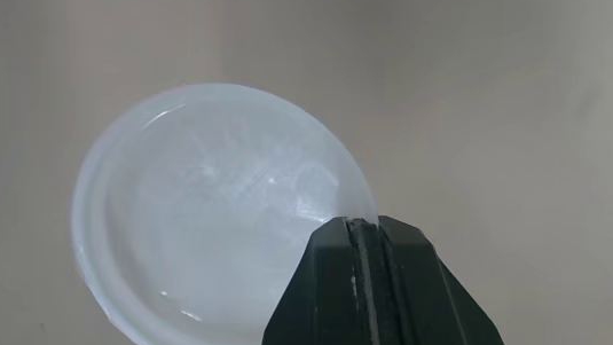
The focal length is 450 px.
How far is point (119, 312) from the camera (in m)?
0.10
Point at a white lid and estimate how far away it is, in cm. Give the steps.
Pixel: (206, 186)
Edge pixels: (122, 329), (293, 106)
Apparent size = √((293 - 122)² + (329 - 106)²) = 281 px
Actual size ≈ 6.6 cm
Distance from the camera = focal length × actual size / apparent size = 450 × 6.6 / 281 = 10.6 cm
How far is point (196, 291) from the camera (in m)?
0.11
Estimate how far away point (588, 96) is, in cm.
15.6
